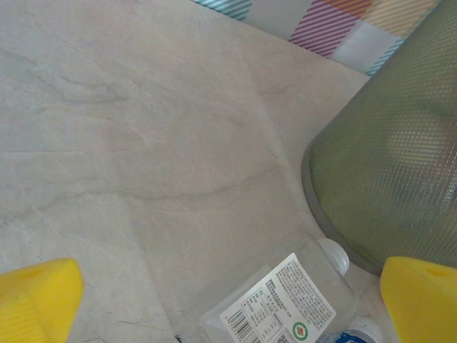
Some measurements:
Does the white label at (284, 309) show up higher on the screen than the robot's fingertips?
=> No.
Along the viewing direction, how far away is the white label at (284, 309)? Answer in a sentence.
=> The camera sees the white label at (284, 309) at a depth of 229 mm.
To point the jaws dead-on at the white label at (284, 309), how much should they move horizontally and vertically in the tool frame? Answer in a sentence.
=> Depth aside, aligning with the white label at (284, 309) needs a move of 42 mm to the right and 130 mm down.
